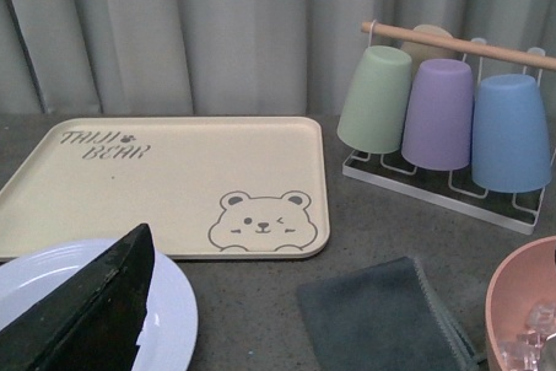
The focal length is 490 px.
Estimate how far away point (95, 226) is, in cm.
53.8
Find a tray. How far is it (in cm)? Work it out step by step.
Location: (226, 187)
Endpoints: (1, 190), (324, 187)
Apparent size = sqrt((324 - 1)**2 + (190 - 187)**2) = 323 px
Physical size ~ 38.9 cm
Distance from the camera = focal length * physical size / apparent size = 490 * 38.9 / 323 = 59.0 cm
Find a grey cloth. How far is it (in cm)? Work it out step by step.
Location: (390, 347)
Endpoints: (317, 358), (449, 314)
Apparent size = sqrt((449 - 317)**2 + (358 - 314)**2) = 139 px
Physical size ~ 12.0 cm
Distance from the camera = focal length * physical size / apparent size = 490 * 12.0 / 139 = 42.3 cm
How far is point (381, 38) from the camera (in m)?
0.602
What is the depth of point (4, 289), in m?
0.423
